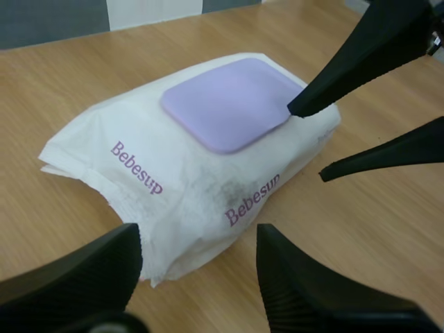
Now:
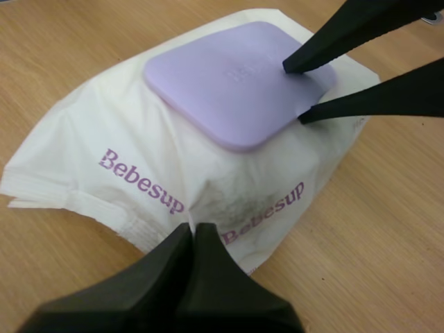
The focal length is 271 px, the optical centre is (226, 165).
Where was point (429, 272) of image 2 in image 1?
[375, 257]
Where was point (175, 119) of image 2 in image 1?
[163, 124]
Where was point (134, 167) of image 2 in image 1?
[133, 156]
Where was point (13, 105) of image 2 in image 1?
[44, 119]
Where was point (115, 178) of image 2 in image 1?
[119, 163]
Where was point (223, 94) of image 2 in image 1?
[198, 108]
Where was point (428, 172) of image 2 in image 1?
[381, 180]
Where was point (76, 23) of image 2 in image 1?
[94, 60]
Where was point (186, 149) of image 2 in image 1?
[169, 143]
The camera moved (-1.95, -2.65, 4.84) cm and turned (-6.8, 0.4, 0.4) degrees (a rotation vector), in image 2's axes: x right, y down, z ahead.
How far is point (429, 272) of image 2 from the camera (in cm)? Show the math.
In image 1: (375, 257)
Lens distortion: small
Without the rotation = (375, 257) rotated by (6.8, -0.4, -0.4) degrees = (368, 221)
Shift in x = 368 - 429 = -61 px
Pixels from centre = 368 - 226 = 142 px
Depth = (focal length * move right - pixels from centre * move ahead) / shift = (271 * (-1.95) - 142 * 4.84) / (-61) = (-528.45 - 687.28) / (-61) = -1215.73 / (-61) = 19.9 cm
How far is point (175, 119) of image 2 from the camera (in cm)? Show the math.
In image 1: (163, 124)
Lens distortion: small
Without the rotation = (163, 124) rotated by (6.8, -0.4, -0.4) degrees = (159, 91)
Shift in y = 91 - 119 = -28 px
Pixels from centre = 91 - 165 = -74 px
Depth = (focal length * move down - pixels from centre * move ahead) / shift = (271 * (-2.65) - (-74) * 4.84) / (-28) = (-718.15 - (-358.16)) / (-28) = -359.99 / (-28) = 12.9 cm
